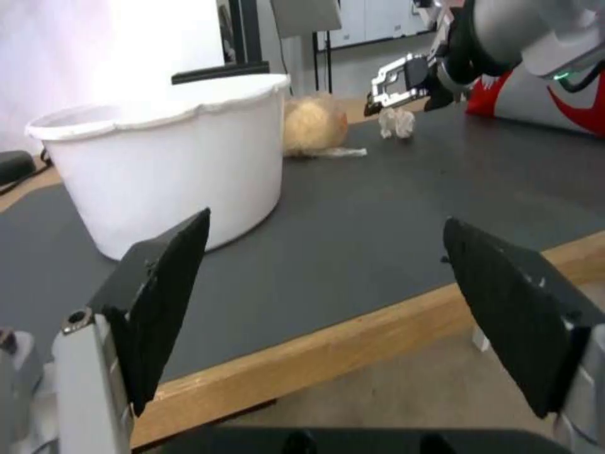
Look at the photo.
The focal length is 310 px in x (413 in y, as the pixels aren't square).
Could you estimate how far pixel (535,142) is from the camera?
384 millimeters

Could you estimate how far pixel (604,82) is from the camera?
335 millimeters

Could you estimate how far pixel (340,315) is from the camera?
167 millimeters

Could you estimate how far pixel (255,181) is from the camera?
240 millimeters

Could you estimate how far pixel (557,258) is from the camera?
195 millimeters

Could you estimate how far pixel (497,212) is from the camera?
245 millimeters

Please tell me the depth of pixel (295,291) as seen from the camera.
187 millimeters

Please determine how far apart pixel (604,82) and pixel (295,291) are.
398 millimeters

